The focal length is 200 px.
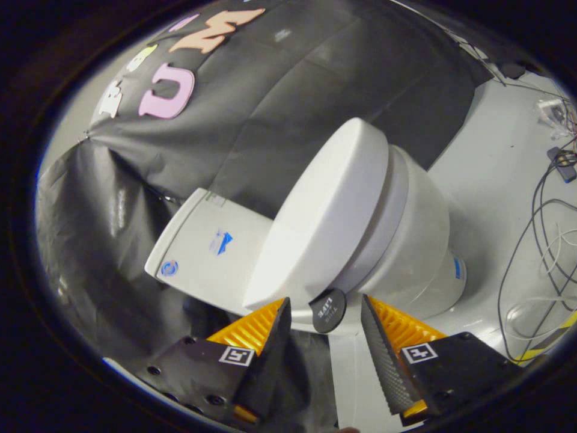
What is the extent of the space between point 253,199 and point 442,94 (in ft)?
2.919

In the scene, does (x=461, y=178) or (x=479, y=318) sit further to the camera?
(x=461, y=178)

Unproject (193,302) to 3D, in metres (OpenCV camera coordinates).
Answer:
(-0.337, 0.314, 0.548)

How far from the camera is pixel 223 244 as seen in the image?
1.686 feet

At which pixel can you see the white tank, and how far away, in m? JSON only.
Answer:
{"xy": [210, 246], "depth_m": 0.493}

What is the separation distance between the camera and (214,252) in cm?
48.9

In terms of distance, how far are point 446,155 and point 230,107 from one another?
2.700 ft

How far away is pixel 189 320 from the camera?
1.615ft

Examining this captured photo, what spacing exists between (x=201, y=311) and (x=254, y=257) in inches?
12.12

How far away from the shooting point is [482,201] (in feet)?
1.137

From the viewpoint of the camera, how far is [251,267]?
50.3 cm

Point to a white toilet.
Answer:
[414,240]

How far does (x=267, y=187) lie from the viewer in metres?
0.759

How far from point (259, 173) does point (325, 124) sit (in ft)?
1.020

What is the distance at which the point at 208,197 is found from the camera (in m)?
0.584

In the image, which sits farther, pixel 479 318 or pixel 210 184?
pixel 210 184

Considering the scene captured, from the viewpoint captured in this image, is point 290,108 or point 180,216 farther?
point 290,108

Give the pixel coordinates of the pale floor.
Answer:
(498, 174)

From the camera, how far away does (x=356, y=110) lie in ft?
1.733

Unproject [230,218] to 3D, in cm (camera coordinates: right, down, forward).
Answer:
(-17.4, 0.6, 57.2)
